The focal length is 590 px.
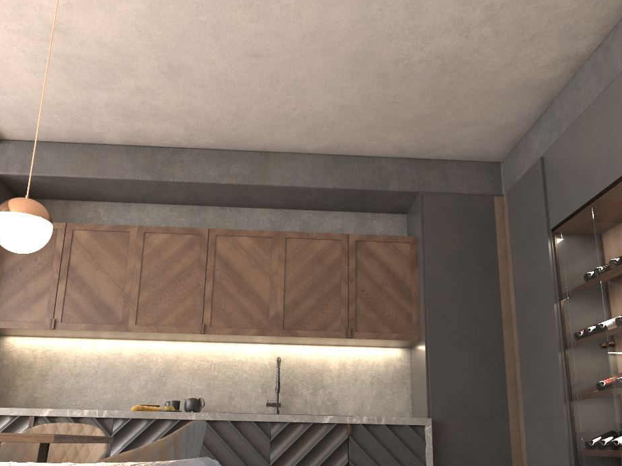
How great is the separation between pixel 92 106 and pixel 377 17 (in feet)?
7.04

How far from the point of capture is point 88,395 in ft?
15.1

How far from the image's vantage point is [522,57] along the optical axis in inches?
147

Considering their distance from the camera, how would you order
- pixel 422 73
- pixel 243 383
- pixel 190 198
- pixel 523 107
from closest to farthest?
pixel 422 73 → pixel 523 107 → pixel 243 383 → pixel 190 198

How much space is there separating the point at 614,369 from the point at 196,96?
3.12 m

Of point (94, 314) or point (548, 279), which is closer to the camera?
point (548, 279)

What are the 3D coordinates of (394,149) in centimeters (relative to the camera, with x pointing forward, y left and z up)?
(484, -67, 67)

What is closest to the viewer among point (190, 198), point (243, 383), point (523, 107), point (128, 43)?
point (128, 43)

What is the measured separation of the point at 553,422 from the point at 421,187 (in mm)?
2063

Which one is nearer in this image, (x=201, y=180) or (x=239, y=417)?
(x=239, y=417)

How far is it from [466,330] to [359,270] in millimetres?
944

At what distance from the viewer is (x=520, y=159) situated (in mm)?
4638

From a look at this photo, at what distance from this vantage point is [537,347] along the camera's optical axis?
406 cm

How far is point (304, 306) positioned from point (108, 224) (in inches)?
67.1

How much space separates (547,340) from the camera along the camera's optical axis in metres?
3.92

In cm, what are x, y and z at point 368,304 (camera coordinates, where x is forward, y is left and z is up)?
(466, -45, -57)

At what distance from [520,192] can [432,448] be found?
6.63 feet

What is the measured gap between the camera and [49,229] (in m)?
2.52

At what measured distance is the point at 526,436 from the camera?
4.14 meters

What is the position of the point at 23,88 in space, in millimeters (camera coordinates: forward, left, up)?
(4096, 1956, 984)

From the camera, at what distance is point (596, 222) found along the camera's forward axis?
138 inches

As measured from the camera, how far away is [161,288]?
15.1 feet

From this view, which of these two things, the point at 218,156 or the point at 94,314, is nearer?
the point at 94,314
